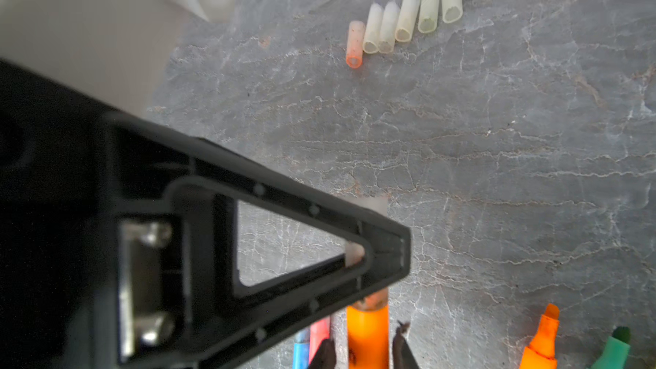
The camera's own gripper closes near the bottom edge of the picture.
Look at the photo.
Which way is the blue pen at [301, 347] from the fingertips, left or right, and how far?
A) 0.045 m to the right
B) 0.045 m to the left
B
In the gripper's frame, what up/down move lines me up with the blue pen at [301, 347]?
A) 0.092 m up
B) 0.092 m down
B
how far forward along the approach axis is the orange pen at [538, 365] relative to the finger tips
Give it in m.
0.022 m.
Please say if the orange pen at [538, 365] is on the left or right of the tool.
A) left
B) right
B
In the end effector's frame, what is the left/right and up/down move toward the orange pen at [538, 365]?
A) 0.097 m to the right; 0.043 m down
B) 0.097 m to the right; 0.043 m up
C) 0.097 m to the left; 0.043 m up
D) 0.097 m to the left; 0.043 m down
A
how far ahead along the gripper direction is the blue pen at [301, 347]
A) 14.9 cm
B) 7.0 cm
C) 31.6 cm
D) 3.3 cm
B
